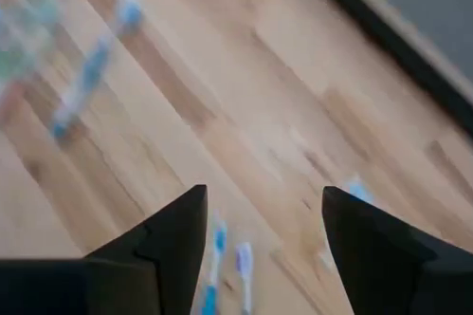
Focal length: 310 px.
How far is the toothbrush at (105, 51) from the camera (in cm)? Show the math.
Physical size ~ 18.8 cm
Edges: (55, 137), (134, 2)
Size in the image = sqrt((134 - 55)**2 + (137 - 2)**2) = 156 px
Depth = focal length * physical size / size in the image = 310 * 18.8 / 156 = 37.4 cm
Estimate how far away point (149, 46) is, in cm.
36.8
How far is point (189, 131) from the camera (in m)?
0.347
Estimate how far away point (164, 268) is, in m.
0.064
